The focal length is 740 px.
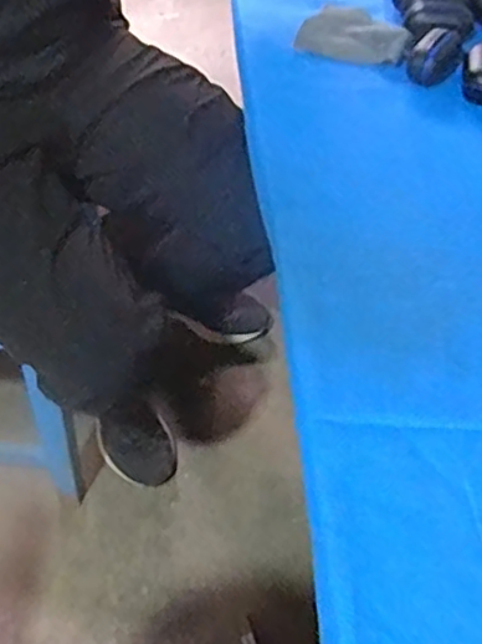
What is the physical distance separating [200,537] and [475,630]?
2.357ft

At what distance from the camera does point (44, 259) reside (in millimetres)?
724

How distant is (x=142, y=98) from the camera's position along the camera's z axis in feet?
2.895

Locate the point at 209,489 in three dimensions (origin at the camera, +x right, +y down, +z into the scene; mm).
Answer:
(-50, 262, 1153)

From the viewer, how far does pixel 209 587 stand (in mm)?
1045

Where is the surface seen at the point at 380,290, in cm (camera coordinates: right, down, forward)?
(10.6, -2.4, 57.7)

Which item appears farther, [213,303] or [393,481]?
[213,303]

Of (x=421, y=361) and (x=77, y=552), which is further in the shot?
(x=77, y=552)

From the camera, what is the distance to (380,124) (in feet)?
2.308

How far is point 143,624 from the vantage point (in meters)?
1.011

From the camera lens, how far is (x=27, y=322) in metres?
0.733

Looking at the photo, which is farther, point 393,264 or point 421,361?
point 393,264

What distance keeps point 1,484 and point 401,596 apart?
0.837 metres

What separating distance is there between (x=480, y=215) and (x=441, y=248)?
0.051 meters

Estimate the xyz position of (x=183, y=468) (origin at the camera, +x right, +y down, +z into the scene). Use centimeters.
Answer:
(-9.2, 23.2, 116.7)

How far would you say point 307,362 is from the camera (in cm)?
52.7

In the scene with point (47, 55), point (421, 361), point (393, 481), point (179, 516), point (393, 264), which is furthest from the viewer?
point (179, 516)

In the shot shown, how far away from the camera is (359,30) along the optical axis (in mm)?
772

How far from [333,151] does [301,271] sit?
0.153 meters

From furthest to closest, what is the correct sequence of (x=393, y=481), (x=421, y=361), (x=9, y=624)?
(x=9, y=624) → (x=421, y=361) → (x=393, y=481)

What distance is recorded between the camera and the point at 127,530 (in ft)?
3.605

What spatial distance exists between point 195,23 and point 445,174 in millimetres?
1484

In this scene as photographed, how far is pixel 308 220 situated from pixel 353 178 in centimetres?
6.8
